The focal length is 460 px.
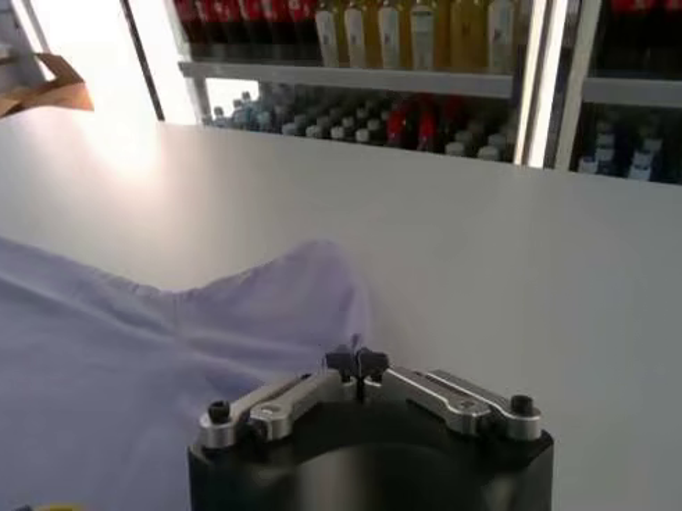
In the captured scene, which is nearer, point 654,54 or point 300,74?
point 654,54

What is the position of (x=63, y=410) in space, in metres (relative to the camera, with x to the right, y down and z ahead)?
(-0.135, 0.075, 0.222)

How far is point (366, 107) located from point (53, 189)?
2.882 ft

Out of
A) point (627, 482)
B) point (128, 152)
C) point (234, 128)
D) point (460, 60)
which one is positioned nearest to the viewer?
point (627, 482)

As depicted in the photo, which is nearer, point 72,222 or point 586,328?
point 586,328

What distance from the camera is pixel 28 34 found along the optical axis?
2.701 meters

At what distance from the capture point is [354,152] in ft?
1.425

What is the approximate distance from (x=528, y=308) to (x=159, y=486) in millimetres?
206

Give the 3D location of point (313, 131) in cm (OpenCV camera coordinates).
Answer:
(-6.7, -30.0, 111.7)

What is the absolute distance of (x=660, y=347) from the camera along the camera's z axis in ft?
0.711

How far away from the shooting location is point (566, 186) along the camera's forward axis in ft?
1.112

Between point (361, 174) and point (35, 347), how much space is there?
0.872ft

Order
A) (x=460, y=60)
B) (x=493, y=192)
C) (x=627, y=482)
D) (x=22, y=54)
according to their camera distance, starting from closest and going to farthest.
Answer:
1. (x=627, y=482)
2. (x=493, y=192)
3. (x=460, y=60)
4. (x=22, y=54)

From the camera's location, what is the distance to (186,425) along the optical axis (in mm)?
233

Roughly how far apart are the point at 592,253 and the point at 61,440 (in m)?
0.301

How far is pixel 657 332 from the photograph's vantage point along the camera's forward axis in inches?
8.84

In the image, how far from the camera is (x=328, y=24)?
951 millimetres

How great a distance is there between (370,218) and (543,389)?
17.2 cm

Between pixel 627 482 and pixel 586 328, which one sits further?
pixel 586 328

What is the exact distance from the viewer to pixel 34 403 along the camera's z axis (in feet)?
0.744

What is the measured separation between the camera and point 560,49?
0.691 metres

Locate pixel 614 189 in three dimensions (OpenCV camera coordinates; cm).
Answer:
(19.8, -4.8, 33.0)

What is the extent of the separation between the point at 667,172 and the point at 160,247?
85.6 cm
